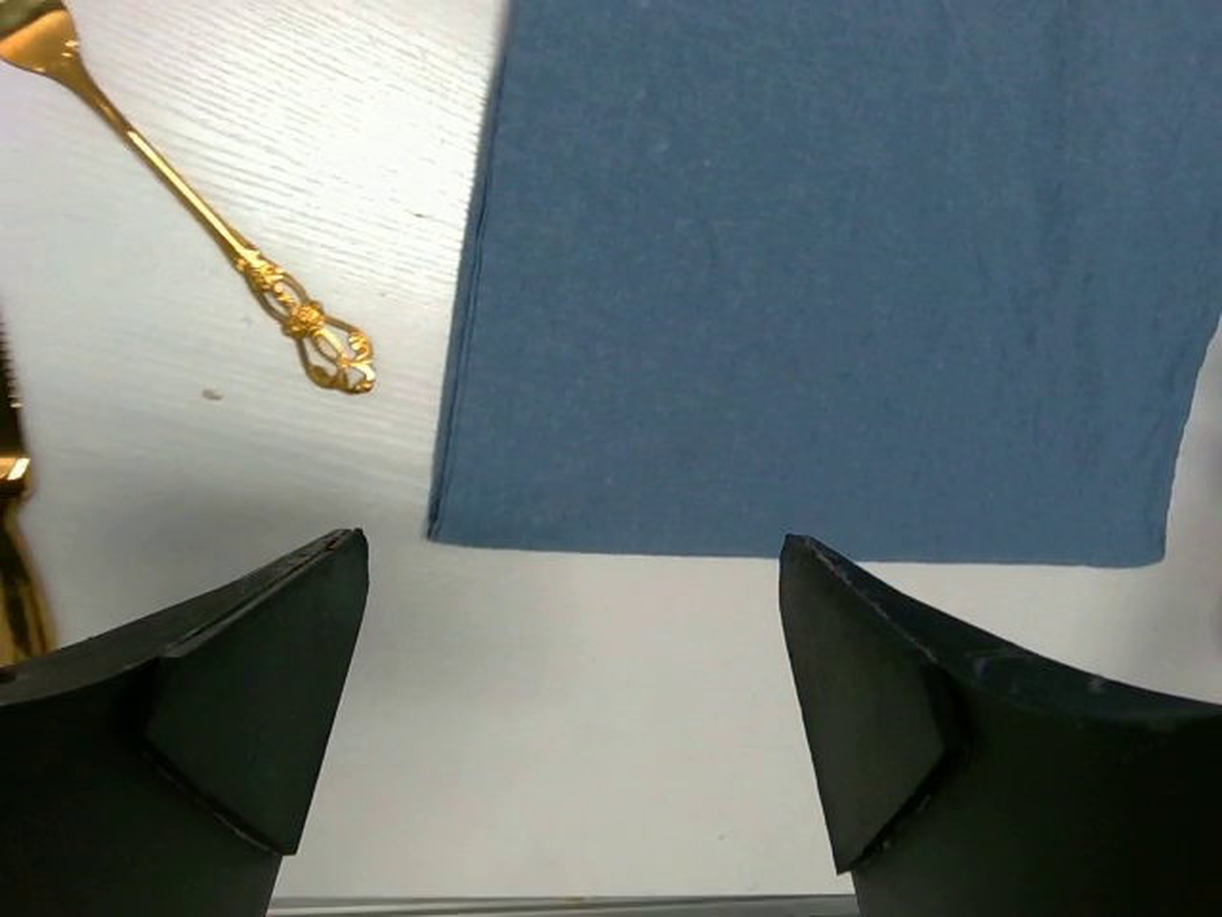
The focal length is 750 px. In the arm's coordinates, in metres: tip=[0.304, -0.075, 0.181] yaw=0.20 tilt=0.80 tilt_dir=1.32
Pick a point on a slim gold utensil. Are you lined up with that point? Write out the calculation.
Slim gold utensil: pixel (41, 42)
Going straight down, the gripper lands at: (413, 436)
Gap right in the image ≈ -0.110 m
Gap up in the image ≈ 0.131 m
Image right, in the arm's axes = (cos(yaw), sin(yaw)) = (cos(0.20), sin(0.20)) = (0.980, 0.199)
Image up, in the arm's axes = (-sin(yaw), cos(yaw)) = (-0.199, 0.980)
Move = gap right × image right + gap up × image up = -0.110 × (0.980, 0.199) + 0.131 × (-0.199, 0.980) = (-0.134, 0.106) m
Target = tip + move = (0.304, -0.075) + (-0.134, 0.106) = (0.170, 0.031) m
Distance to move = √((-0.134)² + 0.106²) = 0.171 m
Lined up (within 0.02 m)? 0.171 ≥ 0.02, so no
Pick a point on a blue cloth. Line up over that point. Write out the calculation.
Blue cloth: pixel (854, 272)
Going straight down, the gripper lands at: (413, 436)
Gap right in the image ≈ 0.214 m
Gap up in the image ≈ 0.071 m
Image right, in the arm's axes = (cos(yaw), sin(yaw)) = (cos(0.20), sin(0.20)) = (0.980, 0.199)
Image up, in the arm's axes = (-sin(yaw), cos(yaw)) = (-0.199, 0.980)
Move = gap right × image right + gap up × image up = 0.214 × (0.980, 0.199) + 0.071 × (-0.199, 0.980) = (0.196, 0.112) m
Target = tip + move = (0.304, -0.075) + (0.196, 0.112) = (0.500, 0.037) m
Distance to move = √(0.196² + 0.112²) = 0.226 m
Already lined up (within 0.02 m)? 0.226 ≥ 0.02, so no
